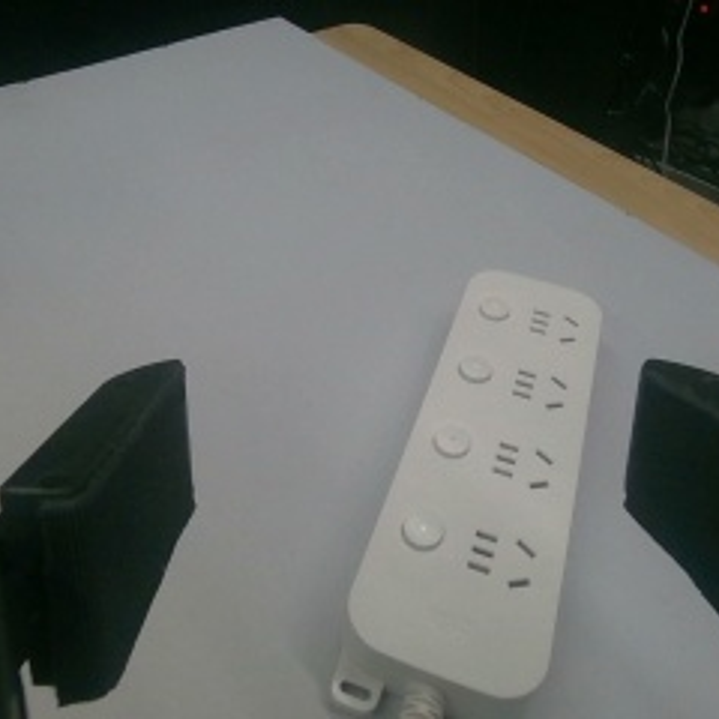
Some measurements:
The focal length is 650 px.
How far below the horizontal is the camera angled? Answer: 47 deg
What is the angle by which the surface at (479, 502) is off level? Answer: 1 deg
